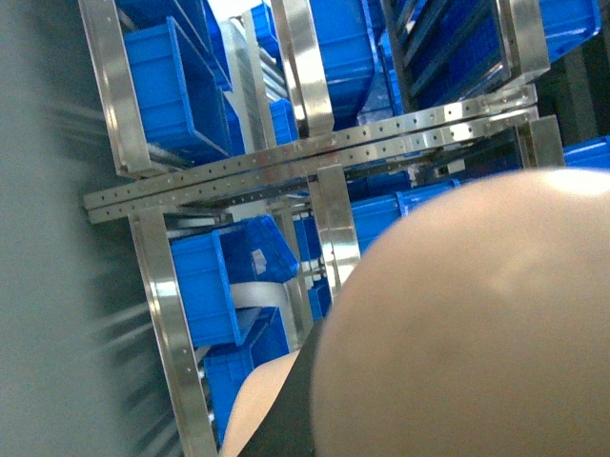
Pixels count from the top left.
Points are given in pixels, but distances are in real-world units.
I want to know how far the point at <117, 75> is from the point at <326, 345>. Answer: about 126.7 cm
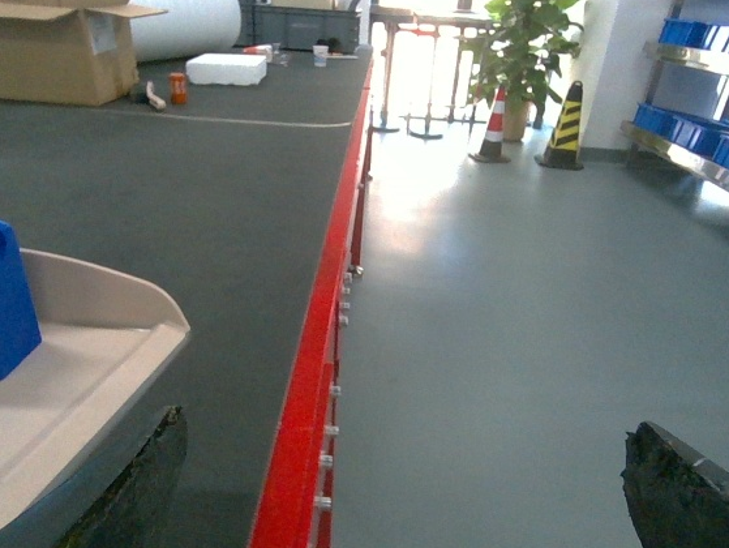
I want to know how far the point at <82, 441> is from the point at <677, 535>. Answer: about 25.0 cm
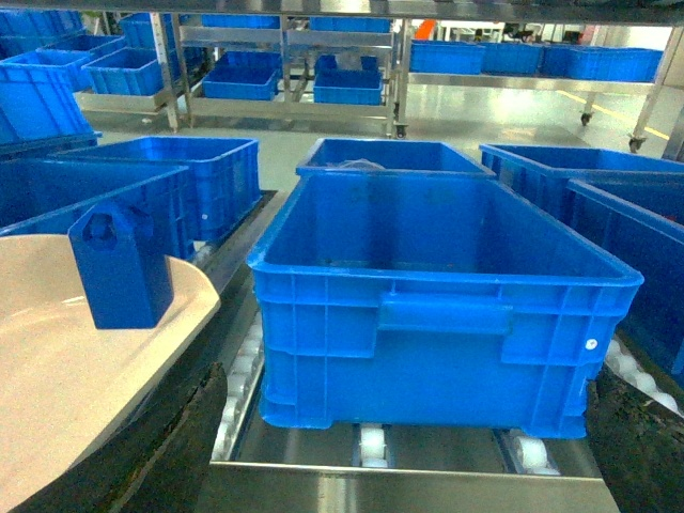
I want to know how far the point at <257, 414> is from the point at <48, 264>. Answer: about 24.1 cm
